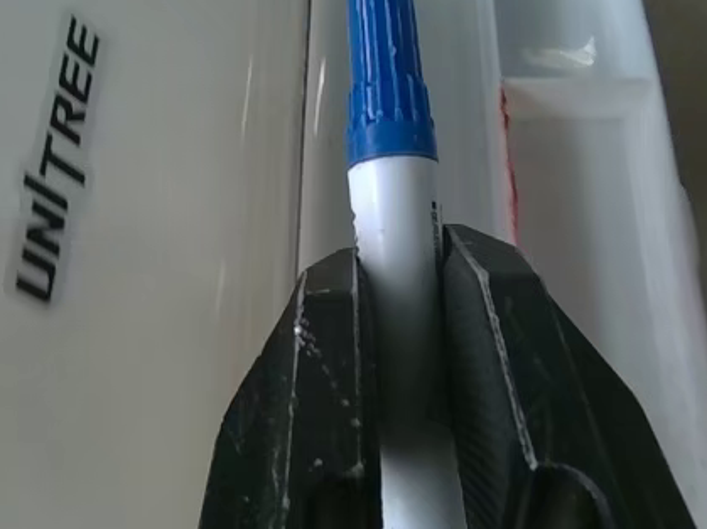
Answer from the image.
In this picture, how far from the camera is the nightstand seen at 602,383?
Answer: no nightstand visible
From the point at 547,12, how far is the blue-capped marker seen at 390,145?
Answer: 9.8 centimeters
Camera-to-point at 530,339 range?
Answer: 6.8 centimeters
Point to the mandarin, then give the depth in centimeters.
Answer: not found
